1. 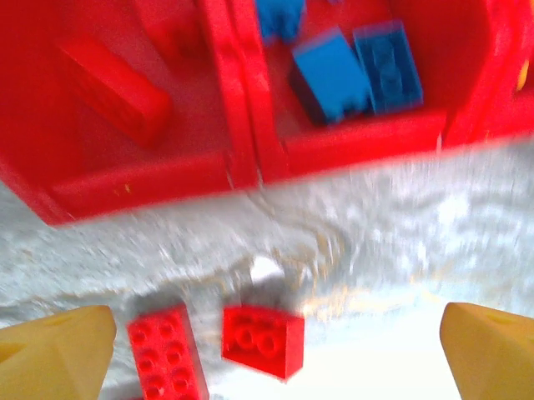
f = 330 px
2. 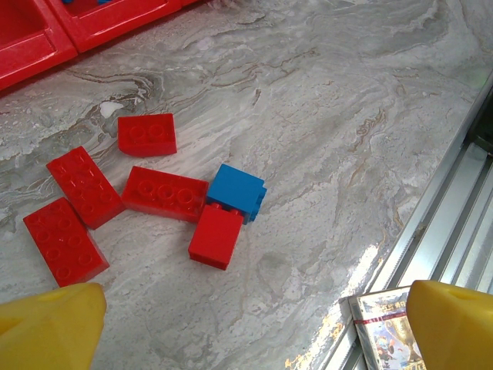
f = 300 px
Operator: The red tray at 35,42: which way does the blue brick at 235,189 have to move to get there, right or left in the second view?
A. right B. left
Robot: B.
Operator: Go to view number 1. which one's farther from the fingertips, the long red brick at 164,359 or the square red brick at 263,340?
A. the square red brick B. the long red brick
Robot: B.
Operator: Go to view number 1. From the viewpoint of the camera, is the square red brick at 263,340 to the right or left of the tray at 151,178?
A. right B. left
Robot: A.
